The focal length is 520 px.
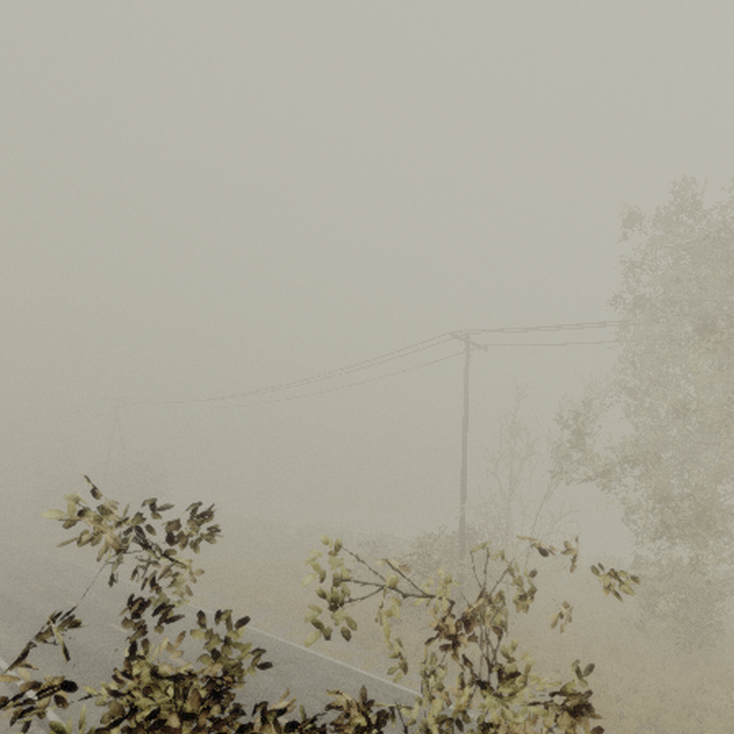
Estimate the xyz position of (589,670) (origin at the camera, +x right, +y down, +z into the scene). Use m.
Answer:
(1.87, 2.54, 4.19)

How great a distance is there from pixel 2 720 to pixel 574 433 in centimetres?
1709

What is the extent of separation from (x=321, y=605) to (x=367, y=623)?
7.32ft

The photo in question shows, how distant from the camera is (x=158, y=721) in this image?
11.0 ft

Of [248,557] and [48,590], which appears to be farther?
[248,557]

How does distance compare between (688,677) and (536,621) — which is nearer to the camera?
(688,677)

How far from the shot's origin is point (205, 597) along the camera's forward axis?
1029 inches

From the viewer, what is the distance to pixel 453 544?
2391 centimetres

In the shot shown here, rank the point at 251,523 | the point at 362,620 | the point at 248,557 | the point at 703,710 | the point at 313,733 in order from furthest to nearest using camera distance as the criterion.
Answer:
the point at 251,523, the point at 248,557, the point at 362,620, the point at 703,710, the point at 313,733

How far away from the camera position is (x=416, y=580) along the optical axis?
21418mm

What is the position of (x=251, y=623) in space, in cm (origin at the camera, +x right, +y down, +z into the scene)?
(-452, 1044, 2174)

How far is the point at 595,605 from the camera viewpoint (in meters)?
22.4

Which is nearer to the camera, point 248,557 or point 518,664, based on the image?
point 518,664

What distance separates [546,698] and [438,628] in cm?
1284

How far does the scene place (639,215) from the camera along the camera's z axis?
1509 cm

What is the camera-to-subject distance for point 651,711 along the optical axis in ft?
41.5

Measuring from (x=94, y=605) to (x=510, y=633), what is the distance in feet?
58.0

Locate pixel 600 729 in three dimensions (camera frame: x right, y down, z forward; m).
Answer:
(1.91, 2.96, 4.07)

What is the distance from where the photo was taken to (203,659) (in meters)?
4.23

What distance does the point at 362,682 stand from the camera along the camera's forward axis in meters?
15.3

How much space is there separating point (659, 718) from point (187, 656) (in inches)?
549

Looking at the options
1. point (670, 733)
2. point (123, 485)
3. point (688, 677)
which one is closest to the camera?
point (670, 733)
